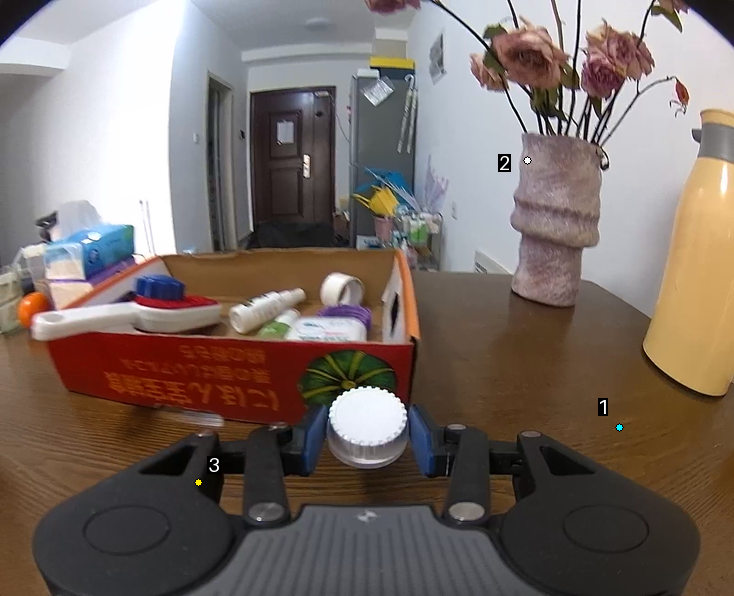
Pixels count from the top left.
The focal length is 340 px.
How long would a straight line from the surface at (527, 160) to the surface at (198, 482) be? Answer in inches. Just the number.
19.5

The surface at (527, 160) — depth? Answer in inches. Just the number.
15.4

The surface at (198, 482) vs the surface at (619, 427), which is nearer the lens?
surface at (198, 482)

